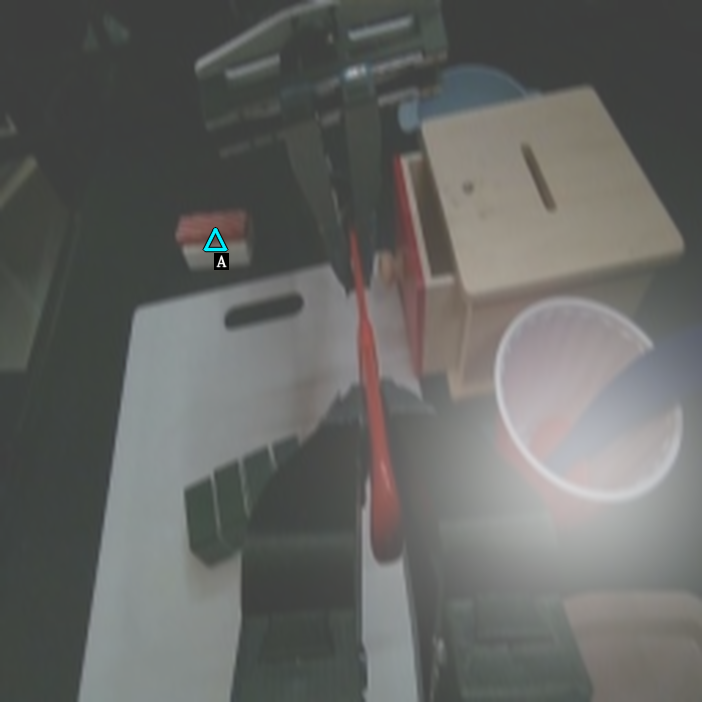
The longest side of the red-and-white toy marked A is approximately 7.5 cm.
